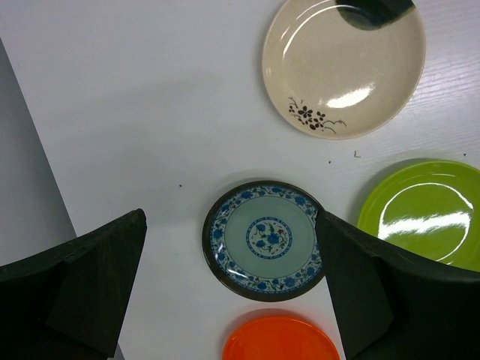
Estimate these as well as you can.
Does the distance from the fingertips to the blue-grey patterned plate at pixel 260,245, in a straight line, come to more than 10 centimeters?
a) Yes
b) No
a
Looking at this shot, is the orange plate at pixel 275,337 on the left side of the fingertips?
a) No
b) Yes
a
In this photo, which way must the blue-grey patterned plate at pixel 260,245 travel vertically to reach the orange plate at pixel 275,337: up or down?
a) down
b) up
a
